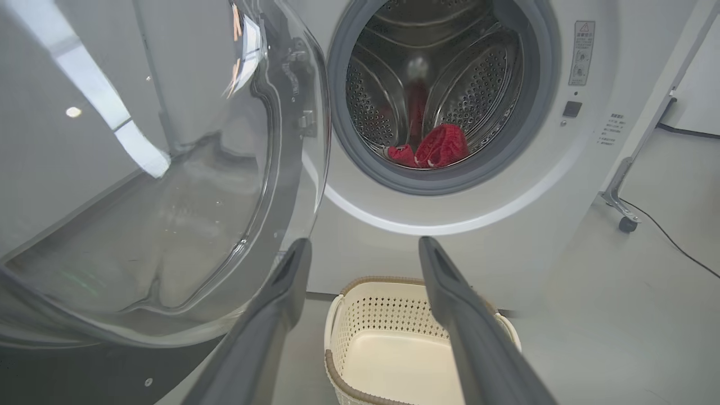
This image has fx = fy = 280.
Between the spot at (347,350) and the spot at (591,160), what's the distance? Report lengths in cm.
52.6 cm
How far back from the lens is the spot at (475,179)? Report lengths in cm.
46.5 cm
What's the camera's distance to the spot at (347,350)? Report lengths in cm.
52.6 cm
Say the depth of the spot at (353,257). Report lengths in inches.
22.6 in
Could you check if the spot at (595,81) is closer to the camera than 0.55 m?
yep
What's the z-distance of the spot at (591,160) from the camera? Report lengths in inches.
16.2 in
